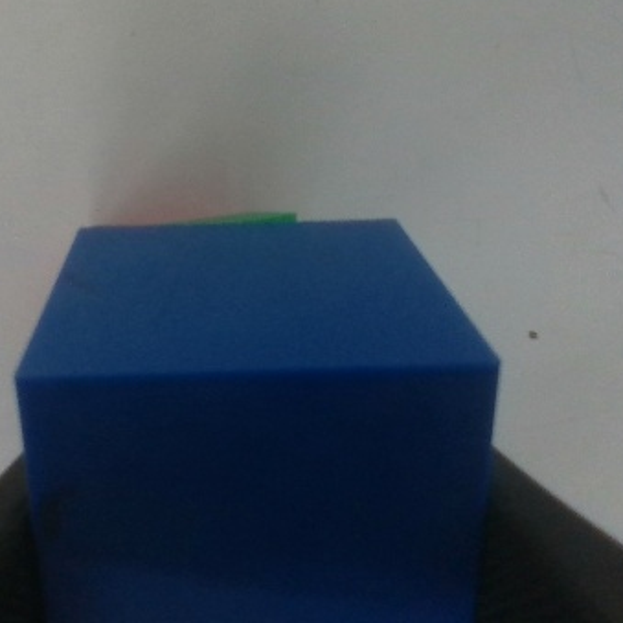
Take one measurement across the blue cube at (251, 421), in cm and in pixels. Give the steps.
Actual span ≈ 5.9 cm
Opposite edges: (22, 421), (491, 421)
Span in the image = 491 − 22 = 469 px
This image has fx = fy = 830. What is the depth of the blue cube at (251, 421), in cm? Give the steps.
Distance from the camera = focal length × actual span ÷ span in the image = 830 × 5.9 ÷ 469 = 10.4 cm
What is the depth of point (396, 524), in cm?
10.3
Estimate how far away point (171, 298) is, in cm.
12.8
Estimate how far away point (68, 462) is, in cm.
9.5
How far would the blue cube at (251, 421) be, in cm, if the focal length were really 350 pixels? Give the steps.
Distance from the camera = focal length × actual span ÷ span in the image = 350 × 5.9 ÷ 469 = 4.4 cm
